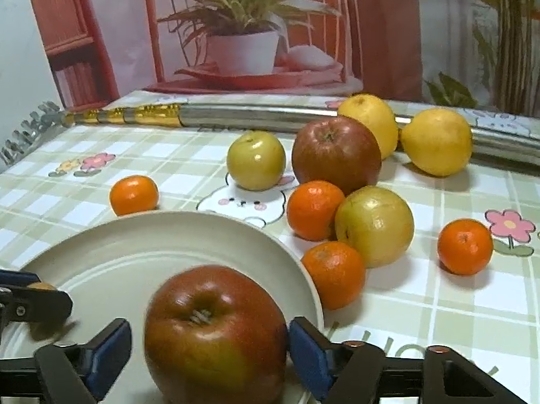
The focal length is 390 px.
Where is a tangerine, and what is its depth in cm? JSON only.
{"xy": [336, 268], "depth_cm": 19.2}
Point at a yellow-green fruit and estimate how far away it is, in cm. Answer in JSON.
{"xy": [437, 137], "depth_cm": 26.0}
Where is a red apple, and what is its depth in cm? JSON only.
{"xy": [215, 331], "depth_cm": 12.2}
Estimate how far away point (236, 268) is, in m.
0.235
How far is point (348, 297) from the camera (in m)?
0.194
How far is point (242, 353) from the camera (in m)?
0.121
